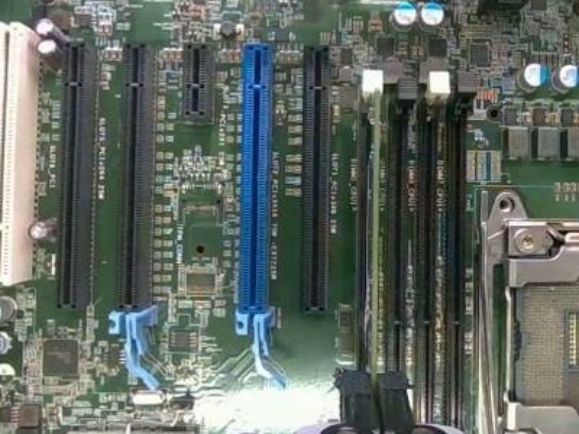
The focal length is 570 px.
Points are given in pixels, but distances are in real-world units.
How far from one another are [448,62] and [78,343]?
164 mm

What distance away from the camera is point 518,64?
0.196m

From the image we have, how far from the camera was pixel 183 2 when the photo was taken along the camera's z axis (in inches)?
8.02

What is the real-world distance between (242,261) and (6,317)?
8.4cm

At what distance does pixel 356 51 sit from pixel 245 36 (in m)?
0.040

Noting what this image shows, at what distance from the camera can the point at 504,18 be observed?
0.643 ft

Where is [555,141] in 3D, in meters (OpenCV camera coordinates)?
(0.094, -0.027, 0.192)

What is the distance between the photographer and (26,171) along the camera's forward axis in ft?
0.662

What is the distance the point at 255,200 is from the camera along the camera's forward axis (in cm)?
19.8

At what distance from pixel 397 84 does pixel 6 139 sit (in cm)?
13.0

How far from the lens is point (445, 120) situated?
195mm

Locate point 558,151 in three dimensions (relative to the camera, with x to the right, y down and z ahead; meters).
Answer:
(0.096, -0.023, 0.194)

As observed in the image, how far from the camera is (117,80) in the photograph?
20.6 centimetres

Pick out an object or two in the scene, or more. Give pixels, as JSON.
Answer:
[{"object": "ram", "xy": [375, 214]}]

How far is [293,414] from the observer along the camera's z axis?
0.671ft
